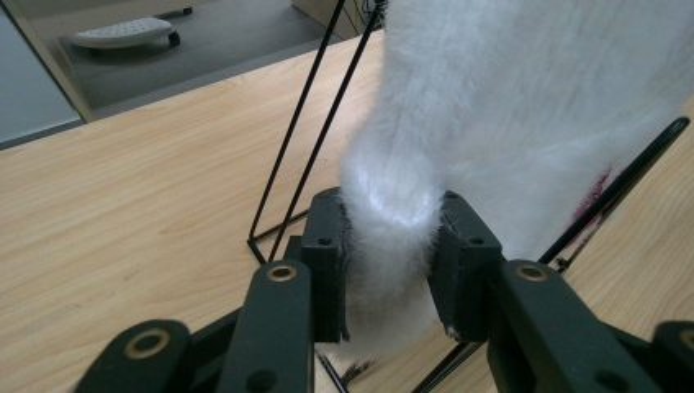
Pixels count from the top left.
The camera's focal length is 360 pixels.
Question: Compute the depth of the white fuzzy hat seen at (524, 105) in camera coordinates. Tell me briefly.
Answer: Estimated at 3.7 in.

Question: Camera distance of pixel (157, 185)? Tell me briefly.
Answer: 12.4 in or so.

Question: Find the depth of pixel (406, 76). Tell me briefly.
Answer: 3.0 in from the camera.

